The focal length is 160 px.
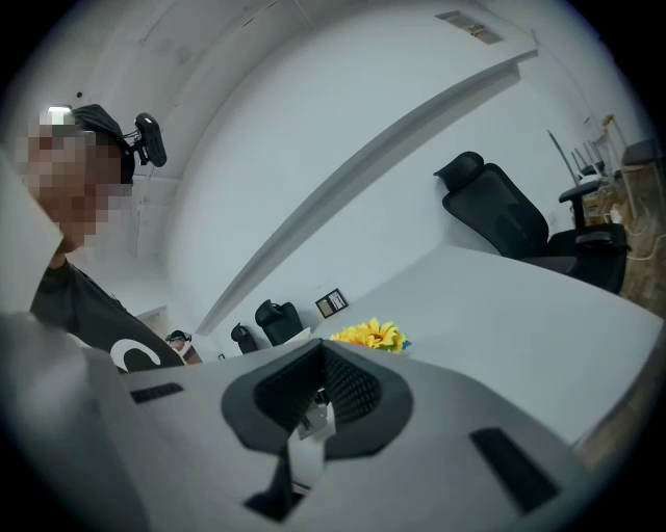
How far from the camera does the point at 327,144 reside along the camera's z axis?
2.623ft

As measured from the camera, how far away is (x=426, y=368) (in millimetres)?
63

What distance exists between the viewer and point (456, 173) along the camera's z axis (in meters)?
0.631

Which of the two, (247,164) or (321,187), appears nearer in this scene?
(321,187)

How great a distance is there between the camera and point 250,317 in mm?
1501

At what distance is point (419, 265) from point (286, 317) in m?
0.968

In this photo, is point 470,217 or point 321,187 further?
point 321,187

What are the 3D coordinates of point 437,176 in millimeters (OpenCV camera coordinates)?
(600, -496, 702)

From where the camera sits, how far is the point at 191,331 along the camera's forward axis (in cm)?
186.2

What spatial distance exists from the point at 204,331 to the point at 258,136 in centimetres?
266.1

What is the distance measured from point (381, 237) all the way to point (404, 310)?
53.5cm

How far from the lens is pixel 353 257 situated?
103.4 cm

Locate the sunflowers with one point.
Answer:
[369, 336]

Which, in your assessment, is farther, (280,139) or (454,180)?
(280,139)

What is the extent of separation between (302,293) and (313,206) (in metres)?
0.668

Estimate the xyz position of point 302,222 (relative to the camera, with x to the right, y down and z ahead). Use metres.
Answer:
(-0.197, -0.309, 1.109)

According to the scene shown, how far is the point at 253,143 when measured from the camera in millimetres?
957

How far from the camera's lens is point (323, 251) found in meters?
1.100
